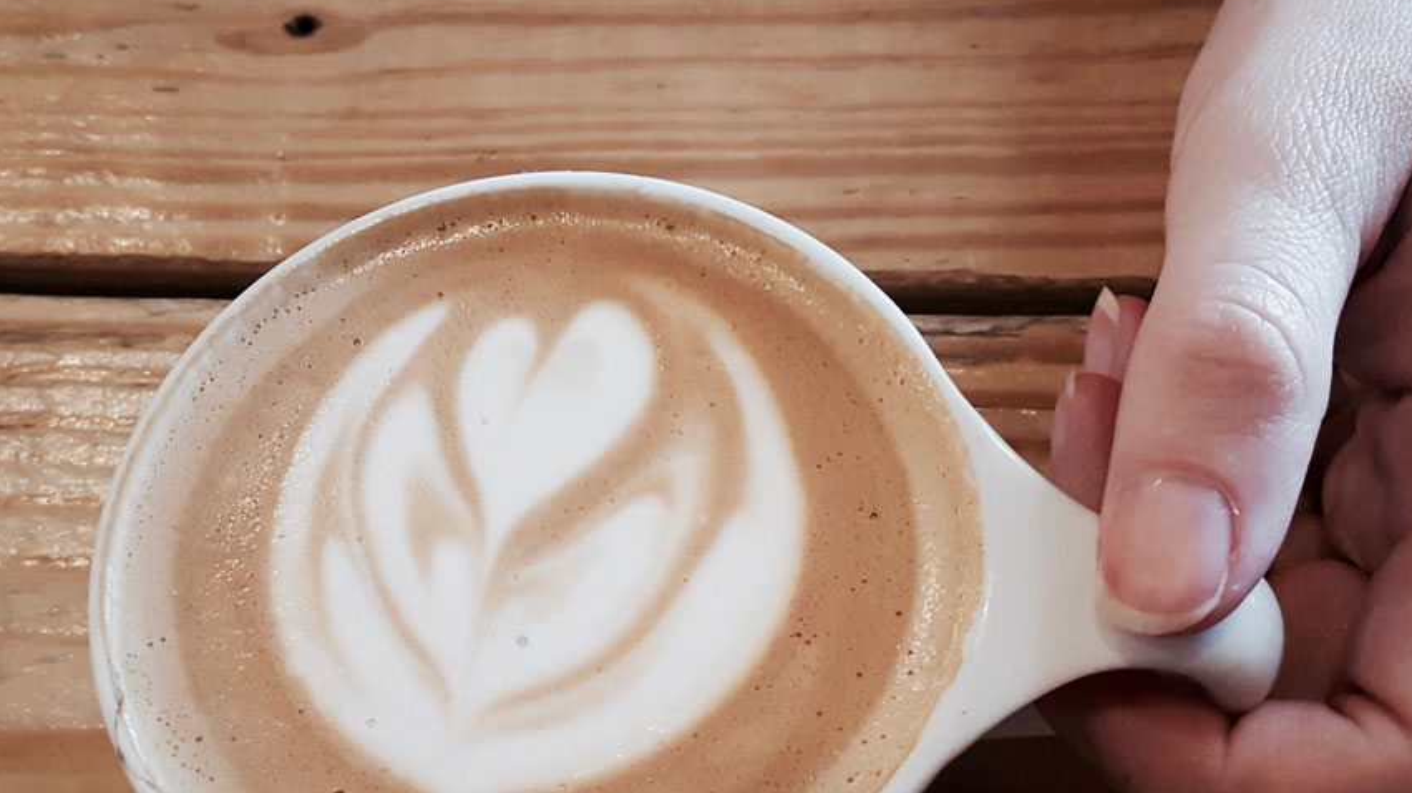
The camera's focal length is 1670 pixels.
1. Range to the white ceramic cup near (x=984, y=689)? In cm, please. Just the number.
18.9
